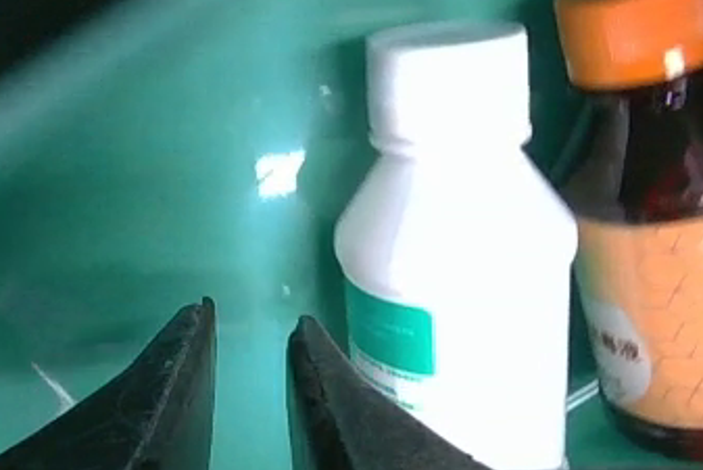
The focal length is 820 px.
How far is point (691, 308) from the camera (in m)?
0.151
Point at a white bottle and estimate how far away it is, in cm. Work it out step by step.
Position in the image: (455, 241)
Edge pixels: (336, 239), (575, 253)
Size in the image = √((575 - 336)² + (253 - 239)²) = 239 px
Real size ≈ 4.4 cm
Depth = focal length · real size / size in the image = 820 · 4.4 / 239 = 15.1 cm
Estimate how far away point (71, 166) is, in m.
0.169
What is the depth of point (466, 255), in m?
0.141
